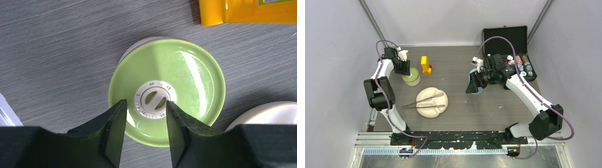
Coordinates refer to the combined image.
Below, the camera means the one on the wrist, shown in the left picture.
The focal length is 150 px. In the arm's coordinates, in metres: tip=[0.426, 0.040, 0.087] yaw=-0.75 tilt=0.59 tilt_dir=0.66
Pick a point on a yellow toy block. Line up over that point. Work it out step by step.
Yellow toy block: at (245, 12)
Where the gripper would land: (145, 101)
Offset right in the image ≈ 0.104 m
Offset up in the image ≈ 0.087 m
Image right, in the arm's axes = (cos(yaw), sin(yaw)) = (cos(-0.75), sin(-0.75)) = (0.732, -0.682)
Image up, in the arm's axes = (-sin(yaw), cos(yaw)) = (0.682, 0.732)
Move = offset right * image right + offset up * image up = 0.104 * (0.732, -0.682) + 0.087 * (0.682, 0.732) = (0.135, -0.007) m
Goal = tip + move = (0.426, 0.040) + (0.135, -0.007) = (0.561, 0.033) m
Length of the move = sqrt(0.135^2 + (-0.007)^2) = 0.135 m
Lined up to begin with (within 0.02 m)? 0.135 >= 0.02, so no
